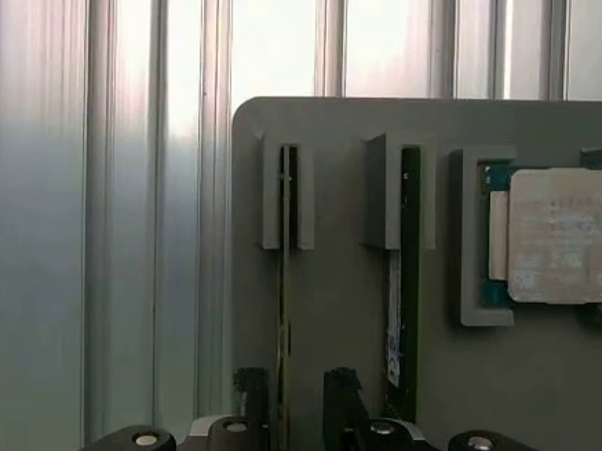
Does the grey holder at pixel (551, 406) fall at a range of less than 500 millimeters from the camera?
Yes
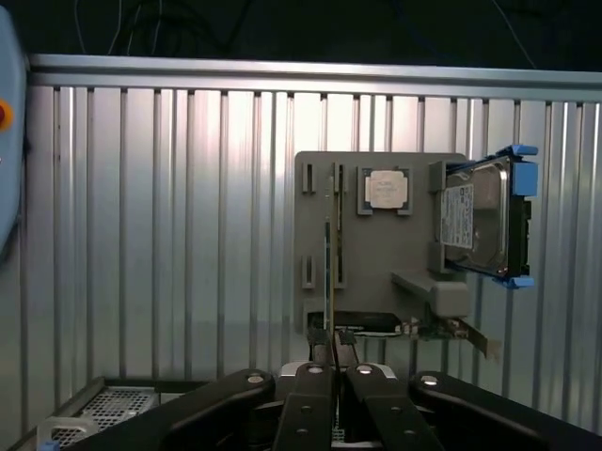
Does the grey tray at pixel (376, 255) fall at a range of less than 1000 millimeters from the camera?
Yes
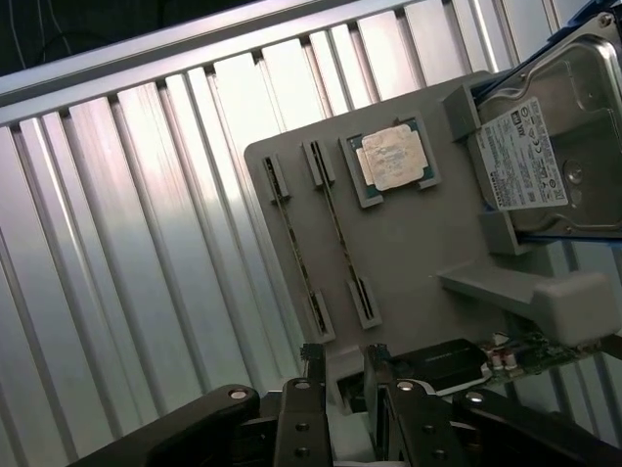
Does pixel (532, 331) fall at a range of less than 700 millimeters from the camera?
Yes
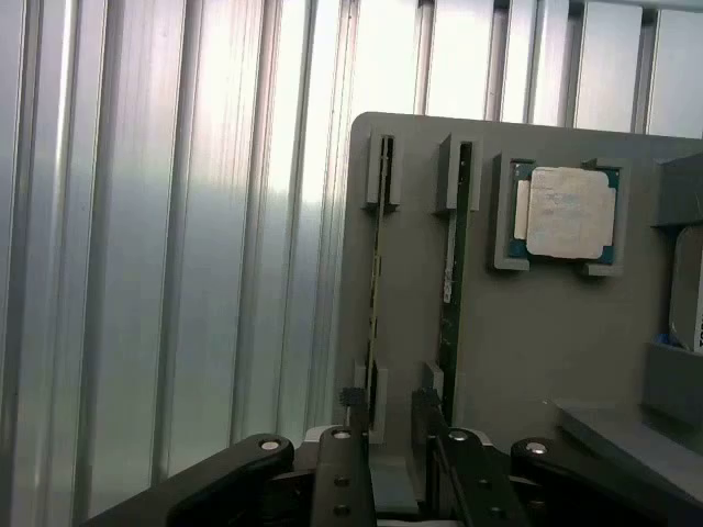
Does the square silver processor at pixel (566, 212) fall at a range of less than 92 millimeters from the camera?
No
